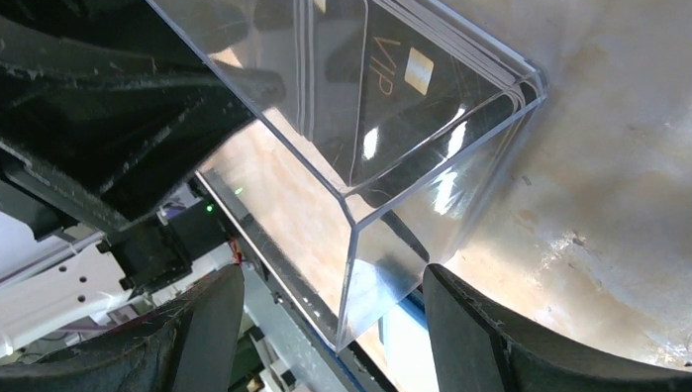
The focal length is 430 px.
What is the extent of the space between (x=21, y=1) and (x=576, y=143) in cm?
17.5

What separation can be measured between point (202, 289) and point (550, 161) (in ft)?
0.33

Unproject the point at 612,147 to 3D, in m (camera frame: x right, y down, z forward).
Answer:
(0.062, -0.011, 0.099)

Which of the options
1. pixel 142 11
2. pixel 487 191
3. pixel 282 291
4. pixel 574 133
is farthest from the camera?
pixel 282 291

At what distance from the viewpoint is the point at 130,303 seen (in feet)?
1.53

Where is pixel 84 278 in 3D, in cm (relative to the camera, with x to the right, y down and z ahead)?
(-26.7, 8.5, 43.0)

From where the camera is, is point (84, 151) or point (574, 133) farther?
point (84, 151)

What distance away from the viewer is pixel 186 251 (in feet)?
1.67

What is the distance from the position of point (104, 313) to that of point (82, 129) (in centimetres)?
38.4

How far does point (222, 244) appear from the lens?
550mm

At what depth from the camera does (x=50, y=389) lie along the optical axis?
0.05 m

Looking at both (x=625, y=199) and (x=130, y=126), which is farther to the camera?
(x=130, y=126)

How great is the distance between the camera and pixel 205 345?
103mm

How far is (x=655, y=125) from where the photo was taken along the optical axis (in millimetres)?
89

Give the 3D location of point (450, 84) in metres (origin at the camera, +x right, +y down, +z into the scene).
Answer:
(0.026, -0.028, 0.109)

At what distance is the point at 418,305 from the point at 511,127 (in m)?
0.12

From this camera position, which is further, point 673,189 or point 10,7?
point 10,7

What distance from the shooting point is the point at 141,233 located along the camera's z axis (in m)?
0.48

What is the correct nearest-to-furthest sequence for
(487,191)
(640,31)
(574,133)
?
(640,31) < (574,133) < (487,191)

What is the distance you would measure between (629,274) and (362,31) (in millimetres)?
98

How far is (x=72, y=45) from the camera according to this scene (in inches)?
4.70

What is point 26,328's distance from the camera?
0.38m

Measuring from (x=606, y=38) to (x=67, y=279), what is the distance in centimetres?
48.0
